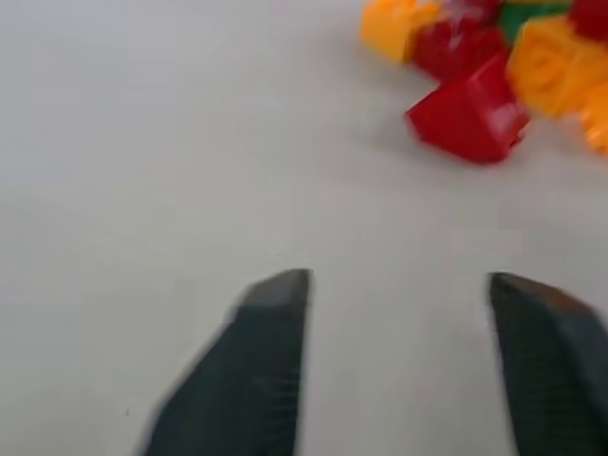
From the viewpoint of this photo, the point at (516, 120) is 19.7 cm away.
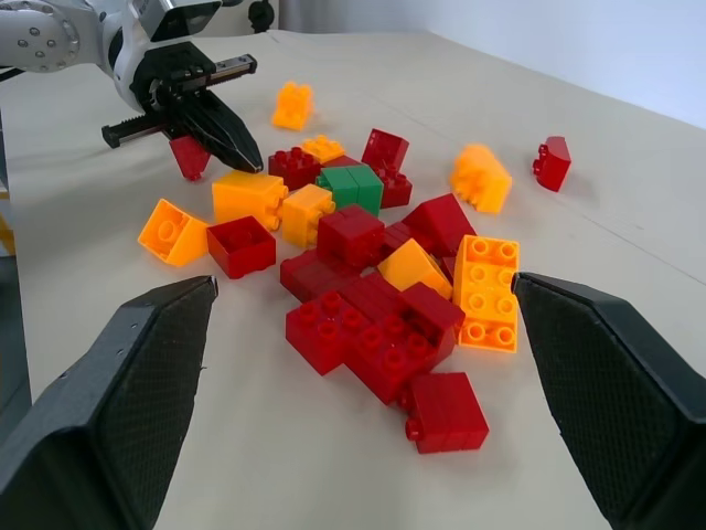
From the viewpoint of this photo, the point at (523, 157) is 44.7 cm away.
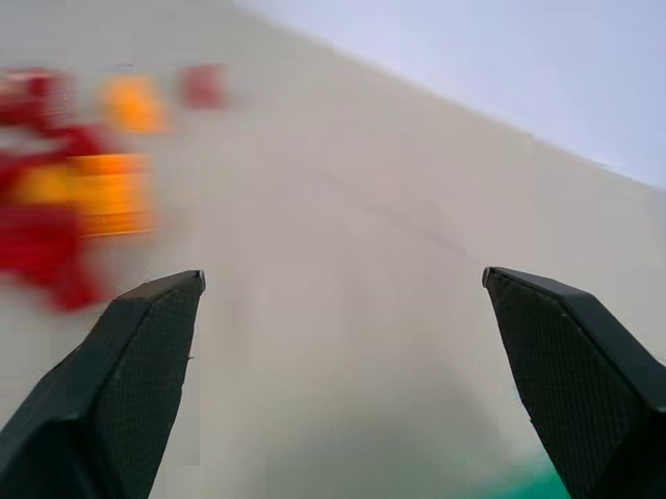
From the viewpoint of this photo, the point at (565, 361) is 7.0 cm away.
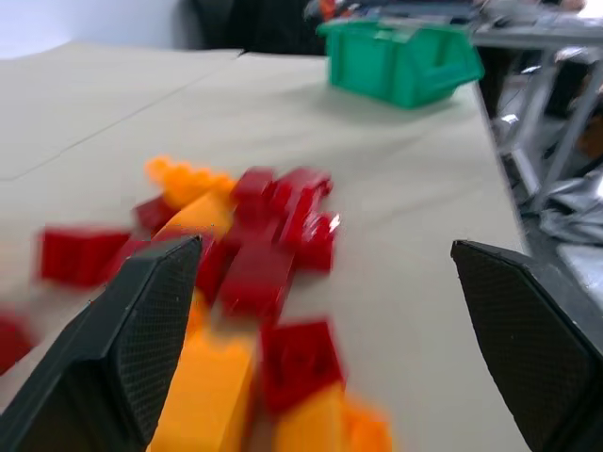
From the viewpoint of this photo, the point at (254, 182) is 23.4 cm away.
